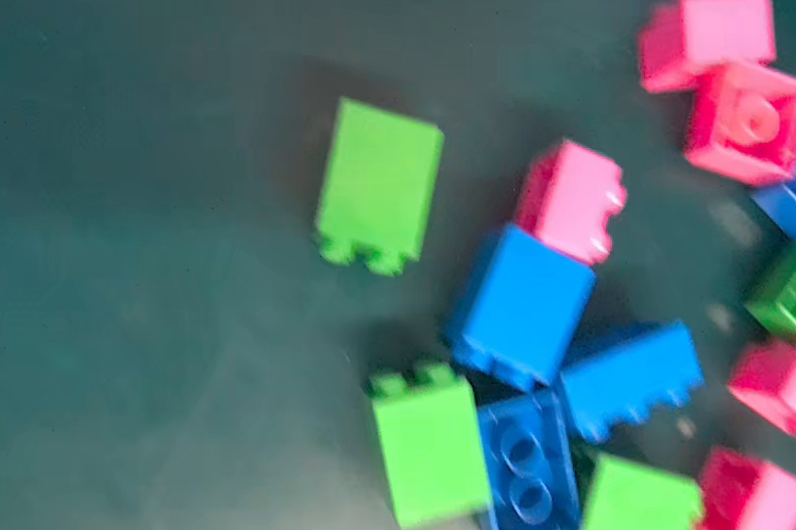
Would you say the pink brick at 573,196 is narrower than 2 cm?

No.

Toward the pink brick at 573,196, how far does the small blue brick at 635,371 need to go in each camera direction: left/right, up/down, forward/back?

2.2 cm left; 5.3 cm up; 0.8 cm back.

Is the 4 cm opening of the gripper wide enough for the small blue brick at 635,371?

Yes.

